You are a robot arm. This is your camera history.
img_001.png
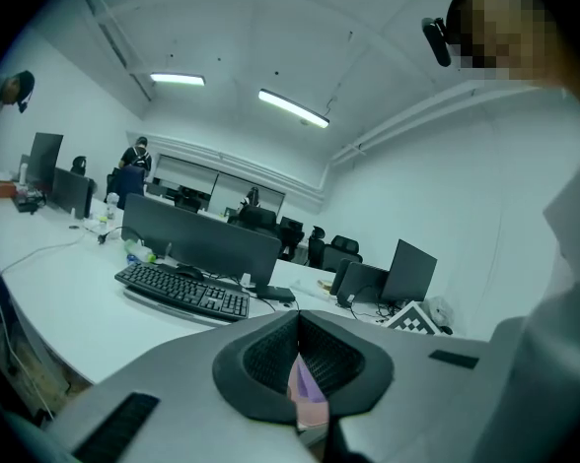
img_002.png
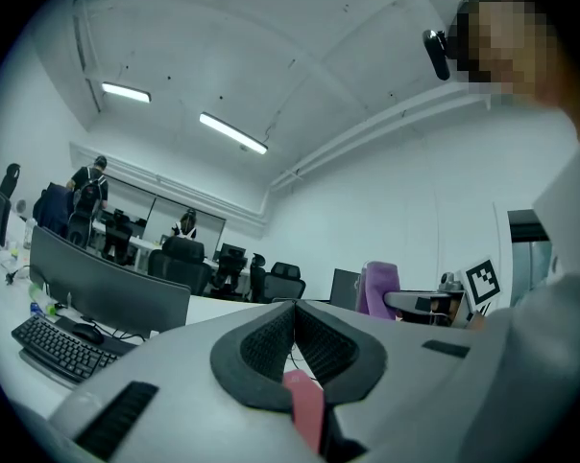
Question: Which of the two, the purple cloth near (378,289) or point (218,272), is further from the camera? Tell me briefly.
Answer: Point (218,272), I'd say.

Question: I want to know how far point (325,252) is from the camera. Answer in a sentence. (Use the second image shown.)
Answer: That's 1.93 m.

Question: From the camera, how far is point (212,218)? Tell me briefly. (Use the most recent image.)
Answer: Roughly 3.33 m from the viewpoint.

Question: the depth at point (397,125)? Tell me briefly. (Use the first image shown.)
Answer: Close to 1.59 m.

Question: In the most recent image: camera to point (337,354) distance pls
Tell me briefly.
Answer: Approximately 0.06 m.

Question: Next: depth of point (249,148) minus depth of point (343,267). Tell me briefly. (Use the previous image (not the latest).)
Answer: by 2.30 m

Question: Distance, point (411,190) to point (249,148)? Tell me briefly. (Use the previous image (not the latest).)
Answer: 3.22 m or so.

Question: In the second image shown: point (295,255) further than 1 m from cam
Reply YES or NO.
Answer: YES

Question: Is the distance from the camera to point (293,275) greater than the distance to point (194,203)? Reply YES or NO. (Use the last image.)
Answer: NO

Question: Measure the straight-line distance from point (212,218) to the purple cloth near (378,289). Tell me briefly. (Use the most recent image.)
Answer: About 3.77 m apart.

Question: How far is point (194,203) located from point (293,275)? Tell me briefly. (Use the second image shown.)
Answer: roughly 2.79 m

